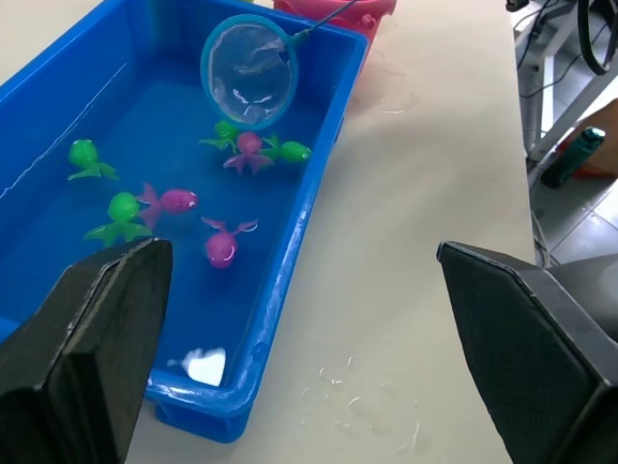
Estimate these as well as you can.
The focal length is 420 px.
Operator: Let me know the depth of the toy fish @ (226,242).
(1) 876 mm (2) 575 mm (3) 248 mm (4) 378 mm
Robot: 3
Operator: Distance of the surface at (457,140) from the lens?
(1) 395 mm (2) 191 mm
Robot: 1
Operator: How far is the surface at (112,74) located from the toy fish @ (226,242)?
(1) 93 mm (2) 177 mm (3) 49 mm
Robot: 2
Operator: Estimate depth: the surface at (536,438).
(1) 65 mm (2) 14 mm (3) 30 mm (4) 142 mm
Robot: 1
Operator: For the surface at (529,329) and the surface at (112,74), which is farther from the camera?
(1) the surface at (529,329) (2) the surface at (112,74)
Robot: 2
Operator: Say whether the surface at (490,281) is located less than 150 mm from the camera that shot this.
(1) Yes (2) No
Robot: 1
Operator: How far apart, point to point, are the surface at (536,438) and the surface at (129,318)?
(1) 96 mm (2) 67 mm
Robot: 2
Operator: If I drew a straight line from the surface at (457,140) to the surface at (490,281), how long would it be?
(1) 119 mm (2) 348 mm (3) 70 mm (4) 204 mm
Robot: 2
